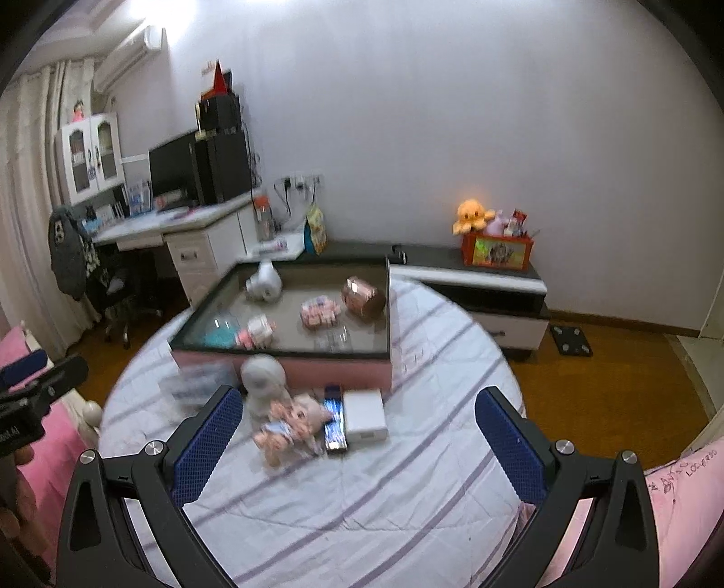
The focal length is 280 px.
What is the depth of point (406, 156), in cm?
119.0
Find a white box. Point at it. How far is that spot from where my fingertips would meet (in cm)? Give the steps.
Where the fingertips would meet: at (359, 387), depth ≈ 12.9 cm
White box: at (365, 423), depth ≈ 24.6 cm
Ahead = object depth − fingertip depth = 24.6 − 12.9 = 11.7 cm
Right of the fingertips ≈ 0.7 cm
Down from the fingertips ≈ 6.9 cm
Straight-line distance = √(ahead² + right² + down²) = √(11.7² + 0.7² + 6.9²) = 13.6 cm
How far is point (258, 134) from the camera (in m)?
1.24
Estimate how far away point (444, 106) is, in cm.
99.8
